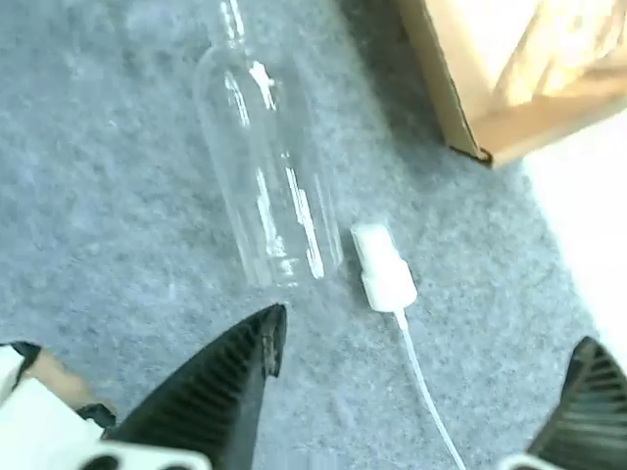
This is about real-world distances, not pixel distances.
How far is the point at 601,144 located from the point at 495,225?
61 millimetres

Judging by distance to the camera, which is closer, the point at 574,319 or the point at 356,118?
the point at 356,118

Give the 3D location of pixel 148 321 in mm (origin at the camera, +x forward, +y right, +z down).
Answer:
(212, -84, 41)

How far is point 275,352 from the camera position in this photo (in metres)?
0.114

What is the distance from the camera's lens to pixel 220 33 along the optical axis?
177 millimetres

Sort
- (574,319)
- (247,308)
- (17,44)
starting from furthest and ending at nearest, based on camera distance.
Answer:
(574,319), (247,308), (17,44)

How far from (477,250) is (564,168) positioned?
0.180ft

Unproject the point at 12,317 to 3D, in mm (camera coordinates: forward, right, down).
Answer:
(203, -144, 38)

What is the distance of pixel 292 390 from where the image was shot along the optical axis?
0.768 ft

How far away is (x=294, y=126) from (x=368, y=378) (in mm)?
137

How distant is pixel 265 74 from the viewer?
0.601 ft

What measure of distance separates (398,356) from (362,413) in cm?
3.9

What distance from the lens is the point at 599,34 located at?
7.39 inches

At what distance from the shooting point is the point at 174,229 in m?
0.200

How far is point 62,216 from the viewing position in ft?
0.635

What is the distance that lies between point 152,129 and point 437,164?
0.413 feet

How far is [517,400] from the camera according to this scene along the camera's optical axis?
0.826ft

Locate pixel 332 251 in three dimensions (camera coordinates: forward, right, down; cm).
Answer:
(21.2, 0.4, 0.8)

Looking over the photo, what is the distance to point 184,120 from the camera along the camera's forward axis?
0.186 meters

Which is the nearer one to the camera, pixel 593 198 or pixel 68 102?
pixel 68 102

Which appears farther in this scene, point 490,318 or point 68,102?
point 490,318

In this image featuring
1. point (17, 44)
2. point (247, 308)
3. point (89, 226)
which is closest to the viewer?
point (17, 44)

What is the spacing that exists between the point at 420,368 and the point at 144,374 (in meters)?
0.142
